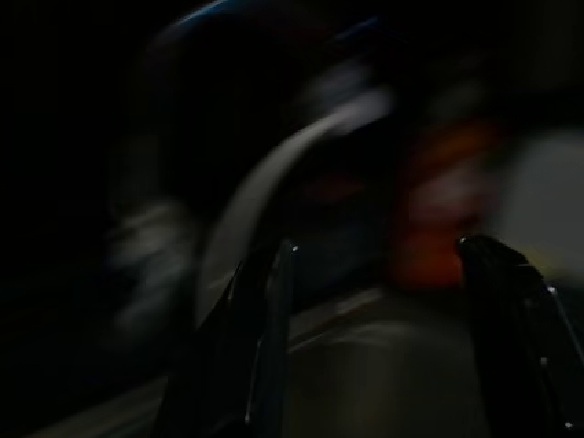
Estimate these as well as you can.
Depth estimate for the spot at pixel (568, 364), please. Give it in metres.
0.069

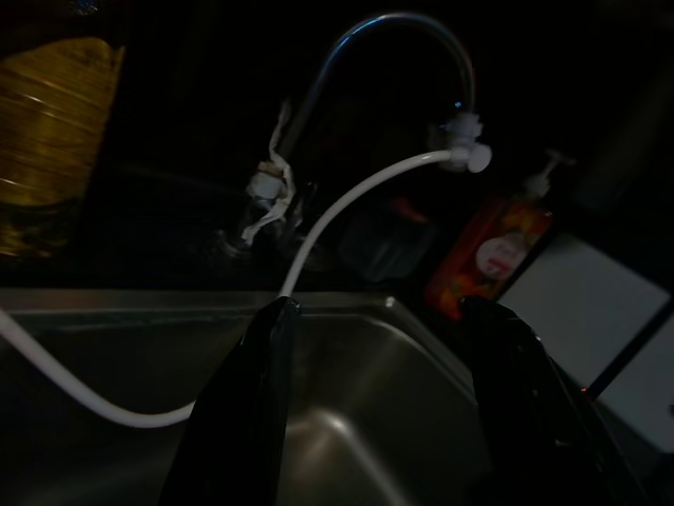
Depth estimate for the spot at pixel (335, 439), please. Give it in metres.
0.576

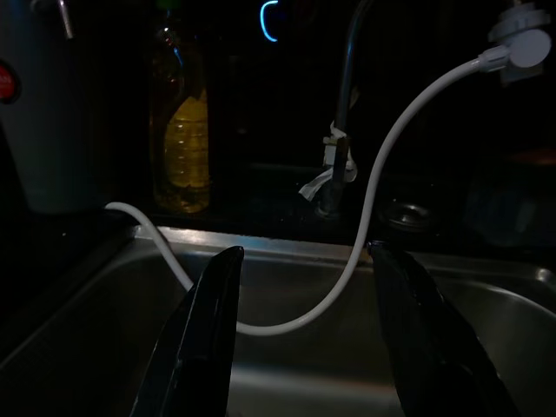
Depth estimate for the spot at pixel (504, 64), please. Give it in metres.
0.287

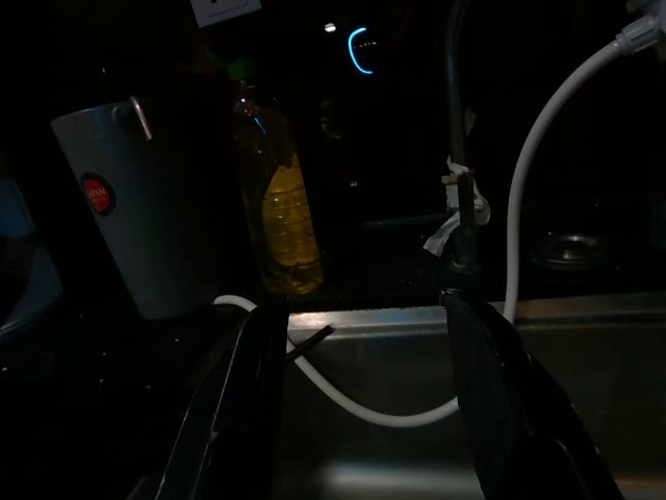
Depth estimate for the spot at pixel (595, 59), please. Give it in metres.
0.282

